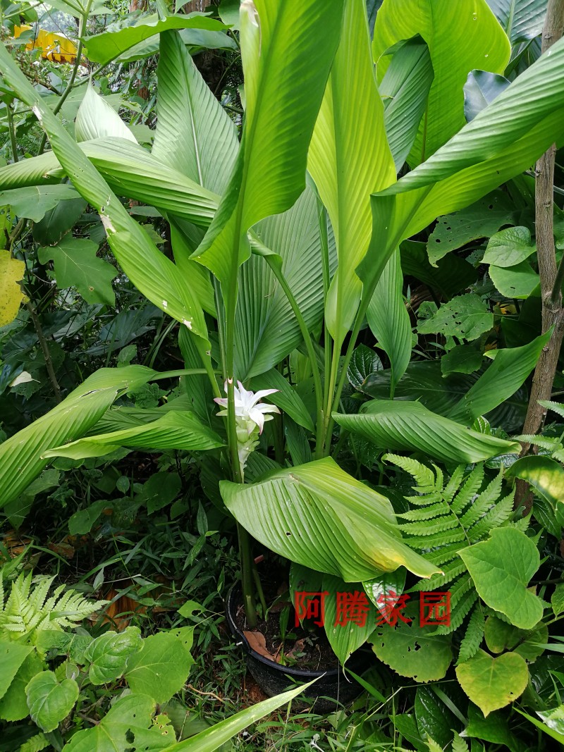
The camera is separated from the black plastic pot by 1.31 meters.
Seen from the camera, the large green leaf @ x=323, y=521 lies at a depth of 1.10 meters.
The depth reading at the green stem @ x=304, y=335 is 1.31 meters.
